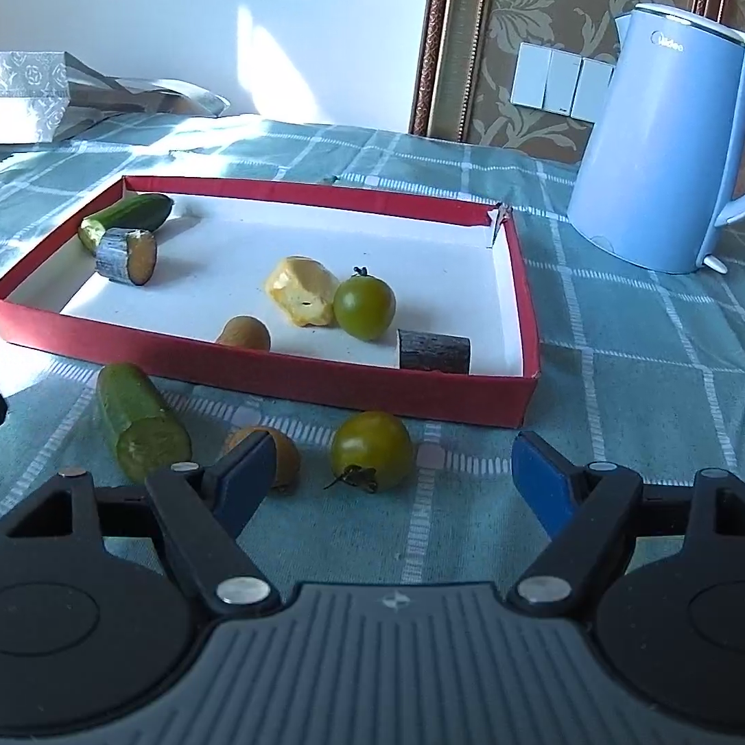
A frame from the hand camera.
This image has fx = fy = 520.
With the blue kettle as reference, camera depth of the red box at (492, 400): closer.
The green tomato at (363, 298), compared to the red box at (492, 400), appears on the left side in the image.
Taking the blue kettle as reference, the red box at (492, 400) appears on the left side in the photo.
